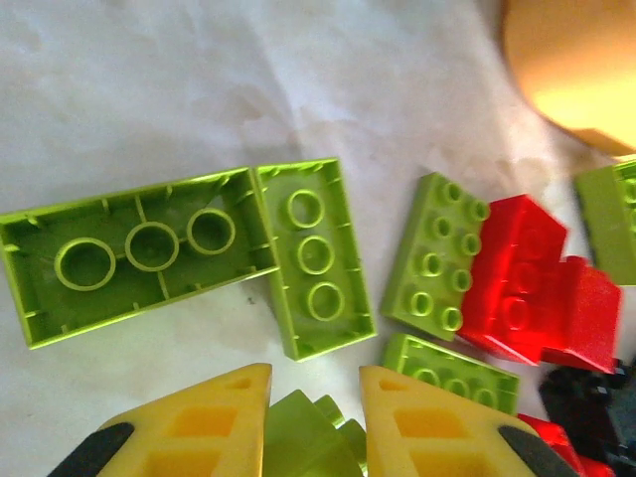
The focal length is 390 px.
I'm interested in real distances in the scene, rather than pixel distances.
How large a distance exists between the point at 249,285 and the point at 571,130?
195mm

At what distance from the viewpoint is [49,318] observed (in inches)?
3.74

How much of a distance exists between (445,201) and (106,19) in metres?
0.136

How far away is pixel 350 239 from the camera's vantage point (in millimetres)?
136

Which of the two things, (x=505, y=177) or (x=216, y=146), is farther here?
(x=505, y=177)

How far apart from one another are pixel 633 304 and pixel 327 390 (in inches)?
8.14

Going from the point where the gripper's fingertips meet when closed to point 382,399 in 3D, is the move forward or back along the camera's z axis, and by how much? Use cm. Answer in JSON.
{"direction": "back", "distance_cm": 2.1}

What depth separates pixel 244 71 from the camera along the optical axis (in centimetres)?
14.1

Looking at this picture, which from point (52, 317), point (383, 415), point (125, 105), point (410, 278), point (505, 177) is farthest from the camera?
point (505, 177)

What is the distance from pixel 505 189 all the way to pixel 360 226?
8.8 cm

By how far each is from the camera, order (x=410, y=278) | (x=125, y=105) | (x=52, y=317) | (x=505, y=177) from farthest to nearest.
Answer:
1. (x=505, y=177)
2. (x=410, y=278)
3. (x=125, y=105)
4. (x=52, y=317)

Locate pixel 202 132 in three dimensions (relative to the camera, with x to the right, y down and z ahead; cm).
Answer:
(-3.7, -3.7, 13.2)

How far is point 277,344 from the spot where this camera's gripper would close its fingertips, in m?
0.043

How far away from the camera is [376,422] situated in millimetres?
68

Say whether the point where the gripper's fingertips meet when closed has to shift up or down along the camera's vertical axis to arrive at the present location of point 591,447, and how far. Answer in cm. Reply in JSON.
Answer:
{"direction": "down", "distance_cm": 5.7}

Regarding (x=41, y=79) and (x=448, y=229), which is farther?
(x=448, y=229)

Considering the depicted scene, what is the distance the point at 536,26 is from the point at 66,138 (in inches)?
7.87

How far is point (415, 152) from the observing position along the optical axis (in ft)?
0.561

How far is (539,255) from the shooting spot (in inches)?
6.42

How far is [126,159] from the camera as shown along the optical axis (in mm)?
121

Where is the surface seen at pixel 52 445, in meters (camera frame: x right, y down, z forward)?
(-0.071, 0.055, 0.105)

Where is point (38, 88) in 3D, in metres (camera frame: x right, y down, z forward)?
(-0.080, -0.045, 0.113)

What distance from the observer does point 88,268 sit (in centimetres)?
10.1

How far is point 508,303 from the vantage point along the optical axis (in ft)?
0.502

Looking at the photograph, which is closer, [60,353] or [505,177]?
[60,353]

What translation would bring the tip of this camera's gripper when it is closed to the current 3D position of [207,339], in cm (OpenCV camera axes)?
(-3.4, -0.3, 3.2)

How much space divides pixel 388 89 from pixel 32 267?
0.475 feet
